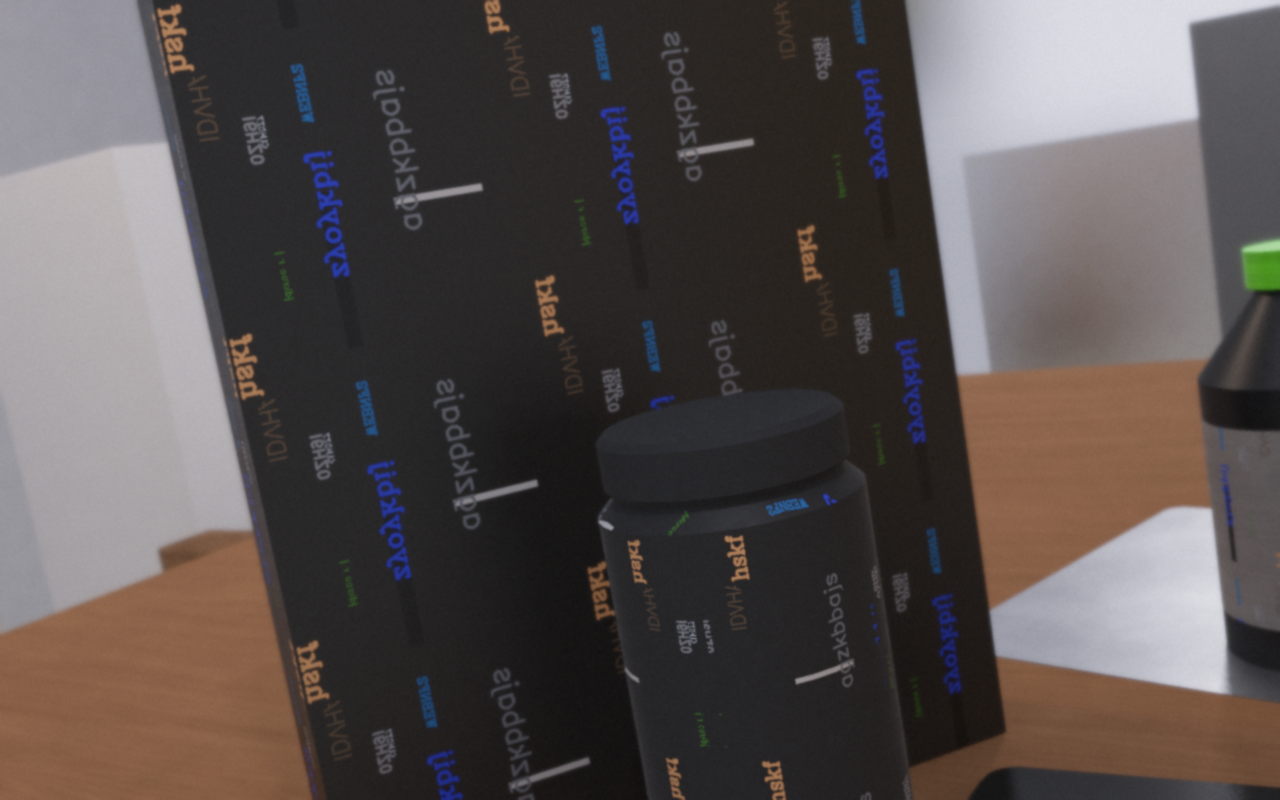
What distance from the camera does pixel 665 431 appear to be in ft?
1.046

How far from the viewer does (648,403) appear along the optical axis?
15.77 inches

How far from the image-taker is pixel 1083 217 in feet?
10.534

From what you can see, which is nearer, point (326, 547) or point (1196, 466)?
point (326, 547)

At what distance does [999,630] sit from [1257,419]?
144mm

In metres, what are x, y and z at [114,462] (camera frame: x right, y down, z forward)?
(-1.020, 0.121, 2.664)

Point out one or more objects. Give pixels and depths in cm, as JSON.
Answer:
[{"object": "jar", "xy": [751, 602], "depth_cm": 30.2}]

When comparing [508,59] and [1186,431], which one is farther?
[1186,431]

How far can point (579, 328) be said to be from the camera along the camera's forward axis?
391 millimetres

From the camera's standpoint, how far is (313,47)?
0.358m

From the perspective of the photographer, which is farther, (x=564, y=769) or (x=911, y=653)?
(x=911, y=653)

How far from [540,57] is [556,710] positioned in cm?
18.6

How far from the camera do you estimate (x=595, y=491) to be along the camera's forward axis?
39.7 cm

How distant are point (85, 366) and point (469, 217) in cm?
249.1

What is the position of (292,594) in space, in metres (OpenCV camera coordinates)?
(-0.093, 0.052, 0.367)

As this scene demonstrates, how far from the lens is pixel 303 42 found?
0.357 metres

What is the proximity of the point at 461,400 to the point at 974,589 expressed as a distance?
0.603 feet

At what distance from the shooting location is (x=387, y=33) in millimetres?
364
